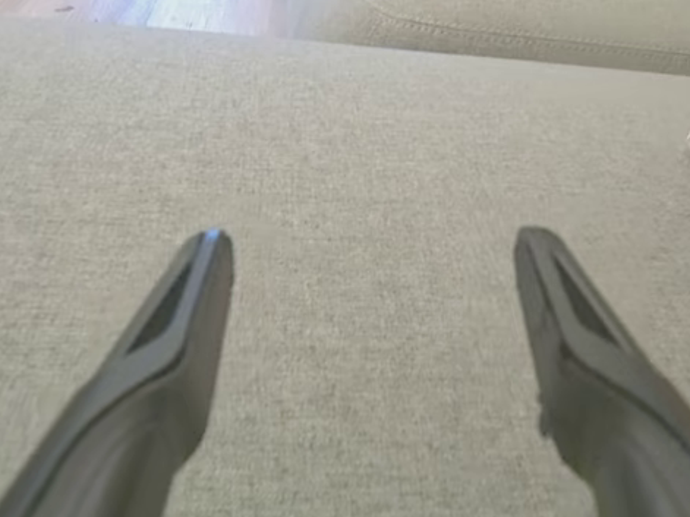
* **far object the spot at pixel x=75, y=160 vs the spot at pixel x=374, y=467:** spot at pixel x=75, y=160
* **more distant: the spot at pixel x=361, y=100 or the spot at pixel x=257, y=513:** spot at pixel x=361, y=100
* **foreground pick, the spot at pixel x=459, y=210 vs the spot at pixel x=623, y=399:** spot at pixel x=623, y=399
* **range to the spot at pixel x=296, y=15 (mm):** 760
